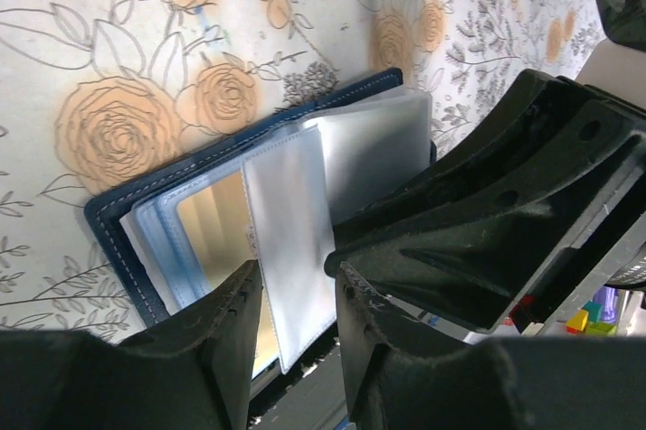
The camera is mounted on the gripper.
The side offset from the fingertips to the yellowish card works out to 0.03 m left.
